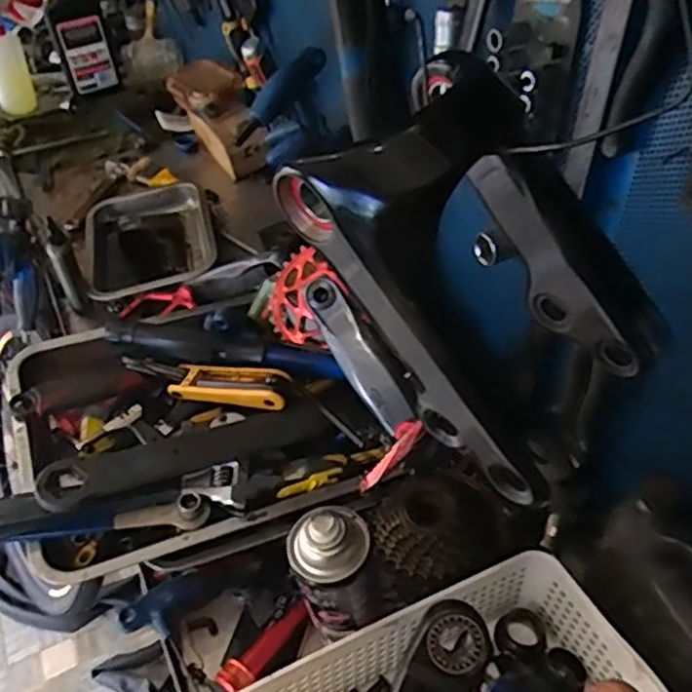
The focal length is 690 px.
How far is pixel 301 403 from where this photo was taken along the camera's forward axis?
0.680 metres

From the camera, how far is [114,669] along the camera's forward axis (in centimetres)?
142.8

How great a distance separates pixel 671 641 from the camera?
50.0 cm

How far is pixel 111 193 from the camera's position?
116.0 cm

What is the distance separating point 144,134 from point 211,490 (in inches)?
35.79

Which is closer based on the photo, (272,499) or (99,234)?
(272,499)

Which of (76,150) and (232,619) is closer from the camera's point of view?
(232,619)

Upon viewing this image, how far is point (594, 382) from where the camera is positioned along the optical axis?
23.14 inches

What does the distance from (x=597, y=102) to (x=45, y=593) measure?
1399 mm

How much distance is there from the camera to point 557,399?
2.158 feet

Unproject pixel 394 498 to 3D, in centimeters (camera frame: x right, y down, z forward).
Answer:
(4.3, 13.5, 60.5)

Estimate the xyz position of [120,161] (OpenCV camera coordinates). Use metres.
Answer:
(-0.422, -0.345, 1.283)

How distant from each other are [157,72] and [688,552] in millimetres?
1416

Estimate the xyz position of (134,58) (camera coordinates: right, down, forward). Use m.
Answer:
(-0.459, -0.624, 1.491)

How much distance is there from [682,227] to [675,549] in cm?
22.9

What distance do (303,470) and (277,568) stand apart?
99 mm

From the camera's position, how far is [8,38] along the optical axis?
1351 mm

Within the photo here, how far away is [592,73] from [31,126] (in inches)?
46.31

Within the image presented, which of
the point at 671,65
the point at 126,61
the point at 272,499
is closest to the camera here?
the point at 671,65

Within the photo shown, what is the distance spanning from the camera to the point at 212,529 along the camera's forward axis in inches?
24.27

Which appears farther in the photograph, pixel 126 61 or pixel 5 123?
pixel 126 61

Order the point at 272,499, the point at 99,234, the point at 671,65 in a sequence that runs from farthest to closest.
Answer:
the point at 99,234, the point at 272,499, the point at 671,65

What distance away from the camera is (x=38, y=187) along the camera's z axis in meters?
1.196
